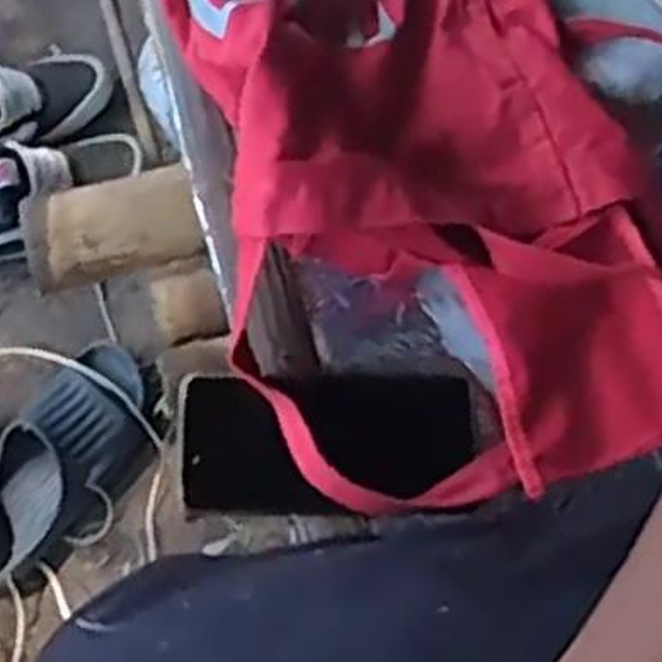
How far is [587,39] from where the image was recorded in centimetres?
72.5

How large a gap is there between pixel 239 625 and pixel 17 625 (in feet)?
2.116

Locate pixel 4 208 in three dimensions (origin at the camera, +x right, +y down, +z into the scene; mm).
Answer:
(-341, -130, 1209)

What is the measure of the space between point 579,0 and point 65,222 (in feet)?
1.225

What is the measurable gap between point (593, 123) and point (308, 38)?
18.2 cm

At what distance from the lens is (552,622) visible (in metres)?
0.546

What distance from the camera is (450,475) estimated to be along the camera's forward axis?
664 millimetres

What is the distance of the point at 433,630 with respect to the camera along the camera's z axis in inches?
21.87

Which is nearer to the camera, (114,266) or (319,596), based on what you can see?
(319,596)

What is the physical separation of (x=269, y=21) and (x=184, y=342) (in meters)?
0.198

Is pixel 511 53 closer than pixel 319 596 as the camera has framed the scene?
No

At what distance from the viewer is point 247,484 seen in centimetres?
64.5

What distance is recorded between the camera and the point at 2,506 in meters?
1.166

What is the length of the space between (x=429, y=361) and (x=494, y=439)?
5.9 cm

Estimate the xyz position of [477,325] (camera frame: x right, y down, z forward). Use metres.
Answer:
(0.086, -0.004, 0.678)

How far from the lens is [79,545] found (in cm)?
116.5

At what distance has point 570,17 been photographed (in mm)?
733

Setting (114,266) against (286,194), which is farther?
(114,266)

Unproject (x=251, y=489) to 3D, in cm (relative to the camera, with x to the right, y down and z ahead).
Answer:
(-4.3, 8.4, 64.5)

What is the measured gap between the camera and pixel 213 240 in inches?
27.72

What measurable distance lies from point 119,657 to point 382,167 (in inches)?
11.30
